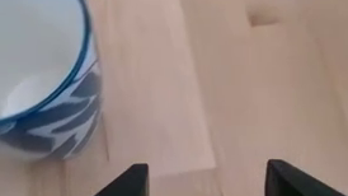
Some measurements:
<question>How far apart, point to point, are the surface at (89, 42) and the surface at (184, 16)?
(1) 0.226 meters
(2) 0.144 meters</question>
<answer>(2)</answer>
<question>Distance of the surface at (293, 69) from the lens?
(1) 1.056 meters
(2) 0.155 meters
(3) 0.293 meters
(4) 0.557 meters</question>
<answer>(3)</answer>
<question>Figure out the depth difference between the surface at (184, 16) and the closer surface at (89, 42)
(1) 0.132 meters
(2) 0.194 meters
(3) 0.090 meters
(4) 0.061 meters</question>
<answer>(1)</answer>
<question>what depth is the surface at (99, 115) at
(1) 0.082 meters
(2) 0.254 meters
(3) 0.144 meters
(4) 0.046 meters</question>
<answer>(2)</answer>
